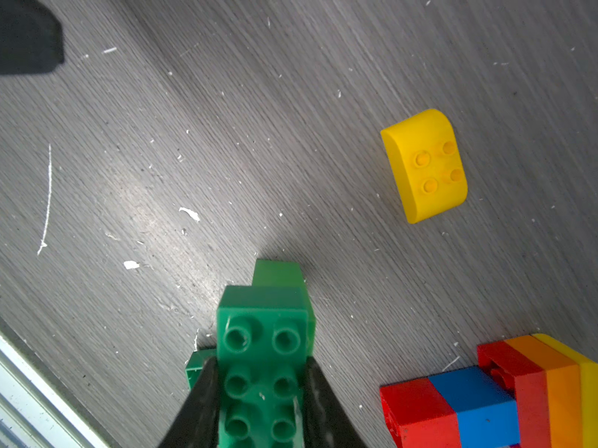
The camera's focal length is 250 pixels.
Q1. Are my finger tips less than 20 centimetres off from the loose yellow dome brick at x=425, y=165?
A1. yep

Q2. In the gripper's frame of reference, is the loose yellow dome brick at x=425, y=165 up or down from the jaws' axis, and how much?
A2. 5.1 centimetres up

